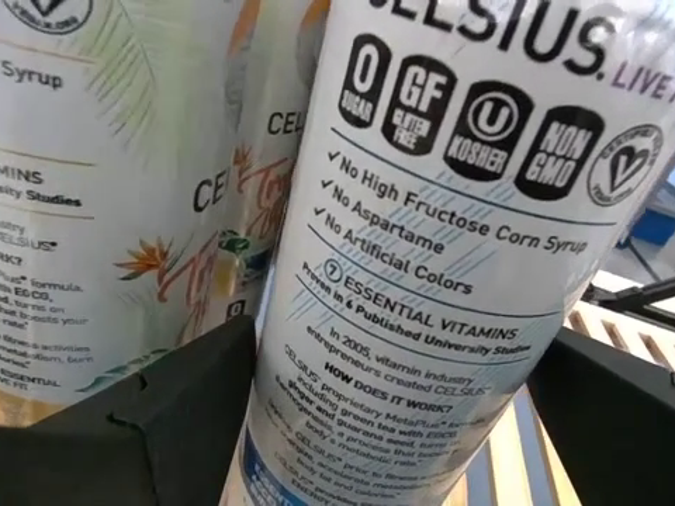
The camera sees the spot at pixel (269, 422) at a depth of 9.6 cm.
The camera is separated from the spot at pixel (478, 364) by 7.4 cm.
The distance from the camera to the spot at pixel (79, 121) is 7.1 cm.
Relative to the camera, the spot at pixel (138, 189) sits at a depth of 8.1 cm.
